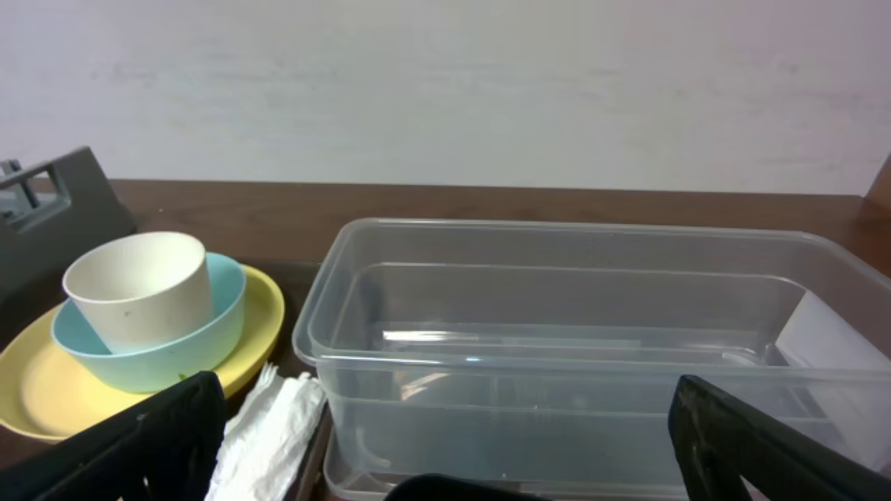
TCP approach distance the cup at x=137, y=283 ... 21 cm
fingertip-to-white napkin at x=270, y=429 lateral offset ... left 10 cm
lateral correction for the cup at x=137, y=283 ... left 22 cm
Wrist image vertical direction from the gripper axis for the white napkin at x=270, y=429 ... down
the white napkin at x=270, y=429 depth along approach from the jaw tips ... 12 cm
